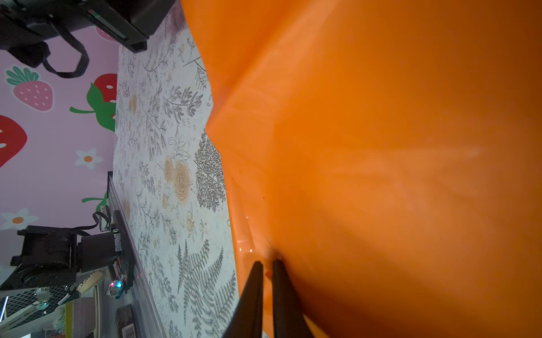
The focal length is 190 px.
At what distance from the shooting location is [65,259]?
0.326 m

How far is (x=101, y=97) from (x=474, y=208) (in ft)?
2.521

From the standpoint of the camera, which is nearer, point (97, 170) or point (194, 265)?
point (194, 265)

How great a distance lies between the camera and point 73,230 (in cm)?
35.9

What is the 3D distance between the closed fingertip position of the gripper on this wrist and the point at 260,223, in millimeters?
23

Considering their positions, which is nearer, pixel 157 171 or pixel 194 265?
pixel 194 265

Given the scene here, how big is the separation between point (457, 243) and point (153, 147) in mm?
303

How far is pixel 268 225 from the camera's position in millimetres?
100

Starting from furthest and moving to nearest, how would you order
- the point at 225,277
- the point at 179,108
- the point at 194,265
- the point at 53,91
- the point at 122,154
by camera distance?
the point at 53,91, the point at 122,154, the point at 179,108, the point at 194,265, the point at 225,277

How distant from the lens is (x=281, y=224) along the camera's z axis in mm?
92

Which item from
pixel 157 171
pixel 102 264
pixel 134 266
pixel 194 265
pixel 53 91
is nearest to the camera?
pixel 194 265

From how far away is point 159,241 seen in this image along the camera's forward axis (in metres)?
0.245

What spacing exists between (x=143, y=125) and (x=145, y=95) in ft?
0.146

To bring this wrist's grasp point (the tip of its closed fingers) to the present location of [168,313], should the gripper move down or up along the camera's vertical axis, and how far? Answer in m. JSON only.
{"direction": "down", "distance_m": 0.110}

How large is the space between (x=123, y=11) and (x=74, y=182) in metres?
0.644

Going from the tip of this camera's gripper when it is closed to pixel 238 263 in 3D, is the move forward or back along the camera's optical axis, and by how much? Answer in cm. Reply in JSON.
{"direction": "forward", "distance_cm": 2.5}

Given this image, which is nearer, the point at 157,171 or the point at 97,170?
the point at 157,171

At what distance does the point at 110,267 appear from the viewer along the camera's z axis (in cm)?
38.1

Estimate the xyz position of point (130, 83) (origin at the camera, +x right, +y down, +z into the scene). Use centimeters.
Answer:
(-28.0, -15.6, 38.7)

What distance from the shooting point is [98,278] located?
606 millimetres

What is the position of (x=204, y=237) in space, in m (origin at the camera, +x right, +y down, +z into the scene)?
(-0.053, 0.057, 0.160)

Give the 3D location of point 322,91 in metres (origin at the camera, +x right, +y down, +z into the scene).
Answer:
(0.019, -0.024, 0.065)

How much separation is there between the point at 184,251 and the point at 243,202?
0.117 metres

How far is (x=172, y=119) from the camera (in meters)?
0.215

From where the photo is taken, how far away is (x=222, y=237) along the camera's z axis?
5.48 inches

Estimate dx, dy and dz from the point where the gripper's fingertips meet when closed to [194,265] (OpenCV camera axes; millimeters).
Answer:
(-65, 35, 78)

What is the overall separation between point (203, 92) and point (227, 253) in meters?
0.123
